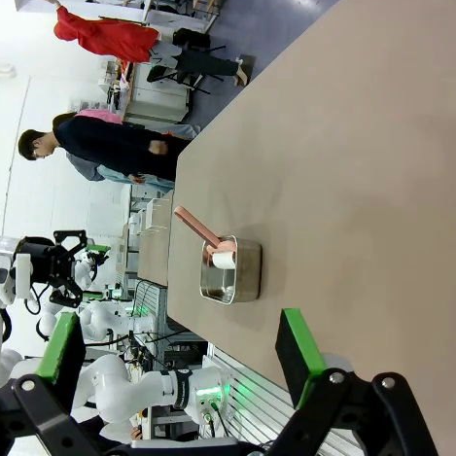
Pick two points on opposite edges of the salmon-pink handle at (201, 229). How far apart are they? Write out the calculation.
Actual span ≈ 10.9 cm
Edges: (175, 208), (218, 244)
Apparent span = √((218 − 175)² + (244 − 208)²) = 56 px
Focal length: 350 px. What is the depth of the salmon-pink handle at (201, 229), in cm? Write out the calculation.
Depth = focal length × actual span ÷ apparent span = 350 × 10.9 ÷ 56 = 68.1 cm
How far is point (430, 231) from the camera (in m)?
0.296
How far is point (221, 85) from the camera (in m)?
3.816
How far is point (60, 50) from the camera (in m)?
4.457
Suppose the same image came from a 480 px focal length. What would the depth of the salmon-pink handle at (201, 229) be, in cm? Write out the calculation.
Depth = focal length × actual span ÷ apparent span = 480 × 10.9 ÷ 56 = 93.4 cm
